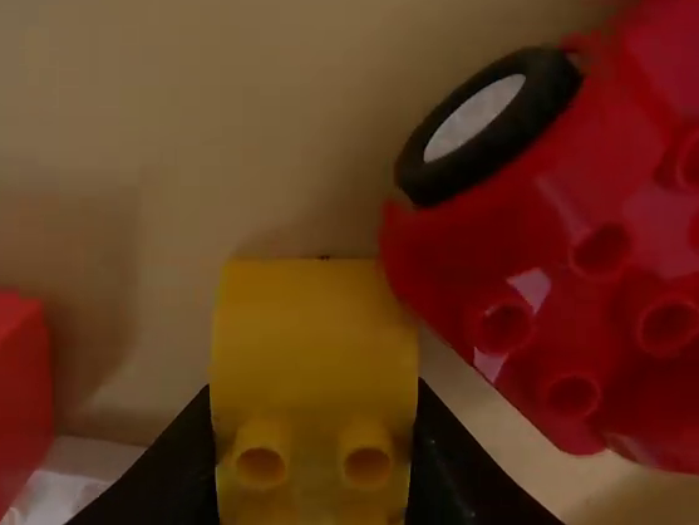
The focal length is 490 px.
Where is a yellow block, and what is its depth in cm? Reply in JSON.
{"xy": [313, 344], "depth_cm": 7.2}
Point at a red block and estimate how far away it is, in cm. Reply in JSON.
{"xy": [5, 402], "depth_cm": 7.9}
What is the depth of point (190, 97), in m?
0.081
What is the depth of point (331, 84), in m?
0.080
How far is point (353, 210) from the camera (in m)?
0.086
